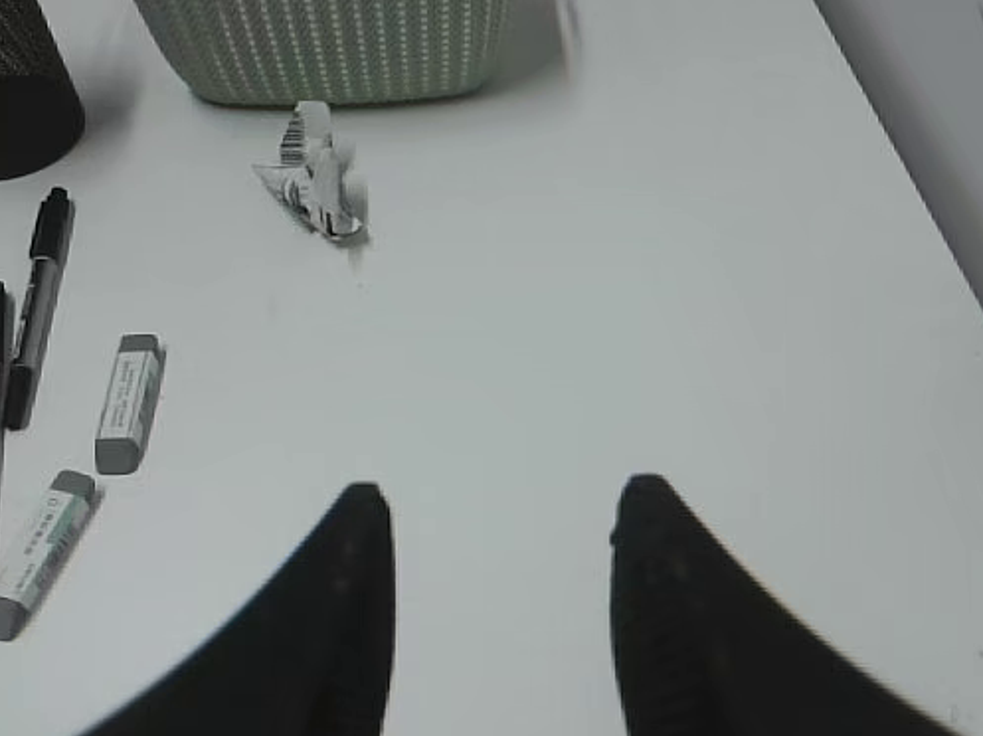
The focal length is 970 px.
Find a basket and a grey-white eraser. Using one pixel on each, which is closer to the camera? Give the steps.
Basket: pixel (269, 10), depth ≈ 45.1 cm
Grey-white eraser: pixel (129, 406), depth ≈ 38.2 cm
Compare the depths: 38.2 < 45.1
Answer: grey-white eraser
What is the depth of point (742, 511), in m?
0.365
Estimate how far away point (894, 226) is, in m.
0.455
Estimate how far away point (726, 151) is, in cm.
48.7
